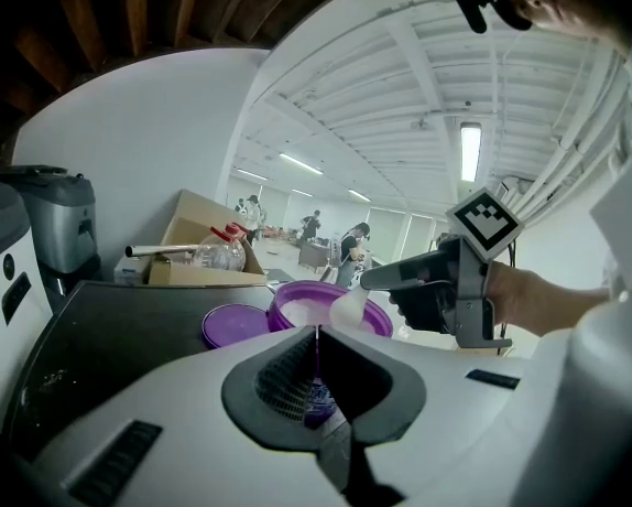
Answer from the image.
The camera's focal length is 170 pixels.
From where this photo was taken, how far away is the spot at <315, 149>? I need it in metres. Digits only. Answer: 3.04
What's the range from the camera to the spot at <393, 266>? I need it in metres. Digits only. Answer: 0.18
what's the real distance the spot at <416, 294> to the spot at <249, 120>
I need it in metres. Digits only. Answer: 3.40
